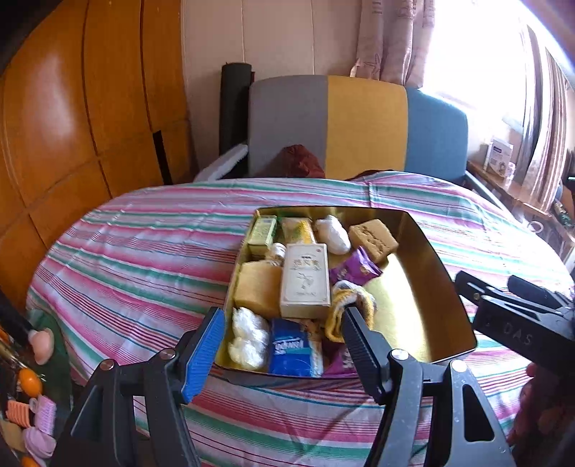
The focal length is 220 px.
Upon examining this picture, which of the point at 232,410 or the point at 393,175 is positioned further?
the point at 393,175

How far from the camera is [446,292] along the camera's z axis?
23.3 cm

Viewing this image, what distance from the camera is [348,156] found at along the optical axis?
92.0 cm

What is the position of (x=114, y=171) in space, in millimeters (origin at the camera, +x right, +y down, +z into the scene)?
(-738, -346, 716)

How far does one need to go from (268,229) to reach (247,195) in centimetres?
20.6

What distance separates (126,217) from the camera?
0.502 meters

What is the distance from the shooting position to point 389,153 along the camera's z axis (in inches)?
34.05

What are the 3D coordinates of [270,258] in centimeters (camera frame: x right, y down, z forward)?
(-1.7, 1.2, 31.4)

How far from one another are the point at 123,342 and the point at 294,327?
0.239 m

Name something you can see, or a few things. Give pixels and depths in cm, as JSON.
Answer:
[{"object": "purple packet", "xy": [356, 268], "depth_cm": 26.9}, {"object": "blue tissue pack", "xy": [288, 348], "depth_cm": 20.5}, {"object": "brown sponge", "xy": [374, 239], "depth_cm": 31.9}, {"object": "yellow sponge", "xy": [257, 287], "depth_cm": 25.9}, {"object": "yellow knit", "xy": [350, 298], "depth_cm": 21.0}, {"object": "green box", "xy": [263, 234], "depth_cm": 34.3}]

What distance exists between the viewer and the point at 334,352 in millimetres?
203

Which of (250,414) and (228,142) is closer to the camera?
(250,414)

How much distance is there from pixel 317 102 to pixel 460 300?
967 millimetres

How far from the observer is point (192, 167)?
1314mm

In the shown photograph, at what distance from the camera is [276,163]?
1006mm

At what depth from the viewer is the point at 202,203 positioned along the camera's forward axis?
51.2 centimetres

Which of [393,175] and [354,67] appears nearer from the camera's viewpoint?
[393,175]

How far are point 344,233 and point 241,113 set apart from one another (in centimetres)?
98.8
